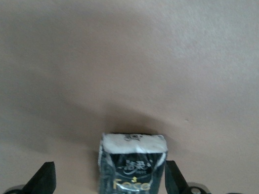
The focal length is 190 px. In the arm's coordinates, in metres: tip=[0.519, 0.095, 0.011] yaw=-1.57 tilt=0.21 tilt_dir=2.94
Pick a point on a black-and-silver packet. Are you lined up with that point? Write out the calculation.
Black-and-silver packet: at (132, 173)
Spot straight below the gripper: (110, 165)
Gap right in the picture ≈ 0.019 m
Gap up in the picture ≈ 0.005 m, ignoring height (the point only appears below the landing spot because of the viewpoint)
Picture right, in the arm's axes = (cos(yaw), sin(yaw)) = (cos(-1.57), sin(-1.57)) = (0.001, -1.000)
Picture up, in the arm's axes = (-sin(yaw), cos(yaw)) = (1.000, 0.001)
Move = gap right × picture right + gap up × picture up = 0.019 × (0.001, -1.000) + 0.005 × (1.000, 0.001) = (0.005, -0.019) m
Goal = tip + move = (0.519, 0.095) + (0.005, -0.019) = (0.524, 0.076) m
Length of the move = √(0.005² + (-0.019)²) = 0.01965 m
Lined up (within 0.02 m)? 0.01965 < 0.02, so yes
